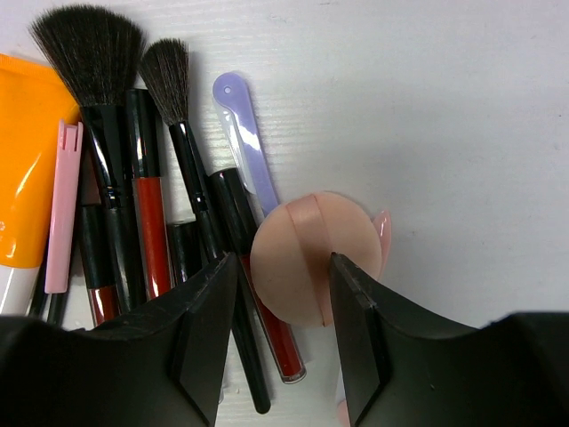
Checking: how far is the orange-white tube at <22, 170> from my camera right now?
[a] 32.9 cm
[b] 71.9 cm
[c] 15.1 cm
[c]
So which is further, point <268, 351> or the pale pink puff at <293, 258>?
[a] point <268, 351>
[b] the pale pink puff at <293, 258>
[a]
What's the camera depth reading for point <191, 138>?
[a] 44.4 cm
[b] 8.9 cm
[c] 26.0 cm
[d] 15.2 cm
[d]
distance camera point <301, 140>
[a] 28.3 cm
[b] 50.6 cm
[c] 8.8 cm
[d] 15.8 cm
[d]
